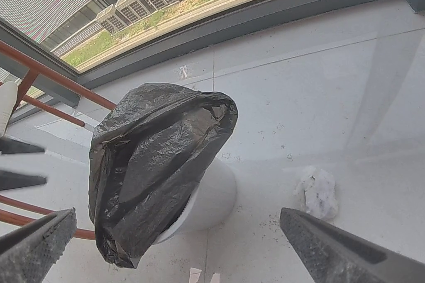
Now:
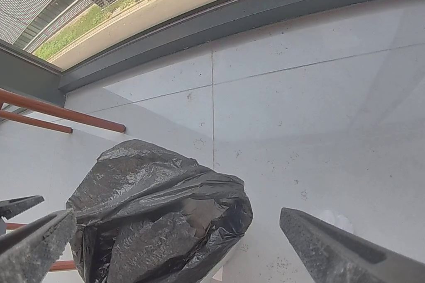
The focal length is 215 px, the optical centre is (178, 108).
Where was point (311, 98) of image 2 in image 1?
[294, 84]
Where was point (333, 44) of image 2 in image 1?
[312, 41]
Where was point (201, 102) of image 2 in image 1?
hidden
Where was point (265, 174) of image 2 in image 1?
[258, 149]
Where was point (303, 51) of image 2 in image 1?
[287, 49]
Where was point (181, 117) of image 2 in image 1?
hidden
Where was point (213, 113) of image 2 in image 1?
hidden
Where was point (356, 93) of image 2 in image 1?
[332, 77]
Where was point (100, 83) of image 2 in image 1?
[110, 86]
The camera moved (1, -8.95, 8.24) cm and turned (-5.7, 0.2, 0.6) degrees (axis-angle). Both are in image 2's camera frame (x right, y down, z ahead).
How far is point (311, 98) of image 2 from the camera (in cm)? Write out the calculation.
In image 1: (294, 84)
Lens distortion: too large to triangulate
Depth ≈ 40.1 cm
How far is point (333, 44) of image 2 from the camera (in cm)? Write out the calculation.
In image 1: (312, 41)
Lens distortion: too large to triangulate
Depth ≈ 41.0 cm
